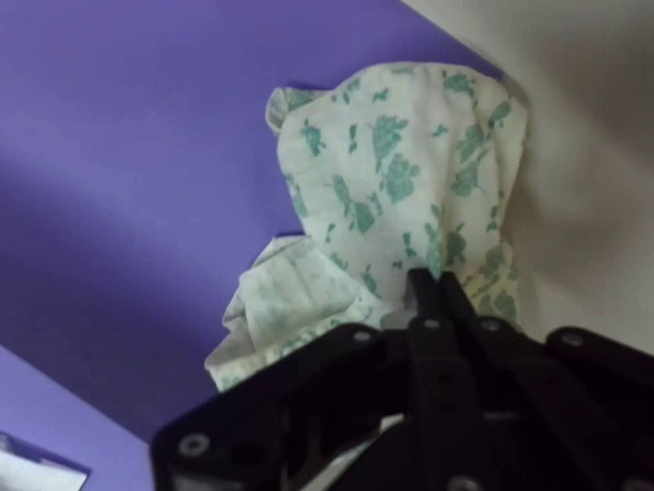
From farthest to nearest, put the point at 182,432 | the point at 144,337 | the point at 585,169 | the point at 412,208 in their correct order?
the point at 144,337, the point at 585,169, the point at 412,208, the point at 182,432

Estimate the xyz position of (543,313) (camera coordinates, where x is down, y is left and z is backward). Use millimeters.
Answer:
(38, -120, -274)

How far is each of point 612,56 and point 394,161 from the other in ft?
0.44

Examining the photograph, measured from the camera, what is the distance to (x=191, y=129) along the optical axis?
0.24m

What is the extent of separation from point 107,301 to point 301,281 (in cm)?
10.9

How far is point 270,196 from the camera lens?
24.7 cm

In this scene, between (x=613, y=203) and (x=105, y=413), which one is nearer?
(x=613, y=203)

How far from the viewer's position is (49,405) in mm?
283

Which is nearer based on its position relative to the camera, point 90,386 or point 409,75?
point 409,75

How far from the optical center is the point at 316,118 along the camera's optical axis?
20.6 centimetres

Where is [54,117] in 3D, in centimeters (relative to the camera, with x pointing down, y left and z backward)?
(-5.8, 12.4, -23.3)

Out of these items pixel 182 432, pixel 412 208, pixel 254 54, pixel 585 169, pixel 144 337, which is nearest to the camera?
pixel 182 432

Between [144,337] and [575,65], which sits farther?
[144,337]

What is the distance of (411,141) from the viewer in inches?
6.92

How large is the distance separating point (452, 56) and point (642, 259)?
0.15 m

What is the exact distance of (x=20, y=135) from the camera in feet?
0.77

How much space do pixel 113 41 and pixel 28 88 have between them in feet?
0.15

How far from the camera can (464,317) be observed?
0.13m

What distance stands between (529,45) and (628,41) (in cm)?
4.7

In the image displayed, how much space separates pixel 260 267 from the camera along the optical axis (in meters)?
0.24

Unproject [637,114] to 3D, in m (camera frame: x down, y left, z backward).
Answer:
(-0.064, -0.152, -0.240)

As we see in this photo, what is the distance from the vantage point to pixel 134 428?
0.29 m

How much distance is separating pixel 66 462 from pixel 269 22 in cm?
26.8
